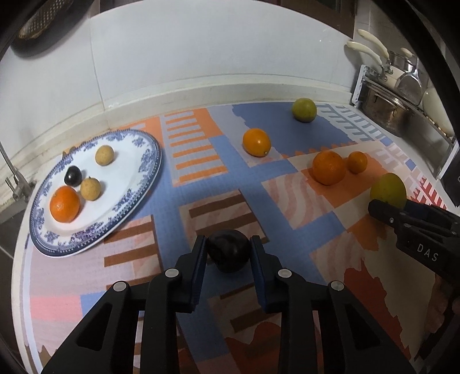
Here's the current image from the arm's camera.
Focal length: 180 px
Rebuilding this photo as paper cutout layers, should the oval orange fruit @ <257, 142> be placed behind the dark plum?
yes
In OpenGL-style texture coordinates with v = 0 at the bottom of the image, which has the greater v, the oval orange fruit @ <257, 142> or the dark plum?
the oval orange fruit
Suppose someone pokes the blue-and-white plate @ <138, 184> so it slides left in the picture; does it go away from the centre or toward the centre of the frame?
away from the centre
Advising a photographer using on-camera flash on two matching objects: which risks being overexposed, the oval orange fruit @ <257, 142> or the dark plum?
the dark plum
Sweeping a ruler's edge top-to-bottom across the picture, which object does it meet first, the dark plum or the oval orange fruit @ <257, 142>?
the oval orange fruit
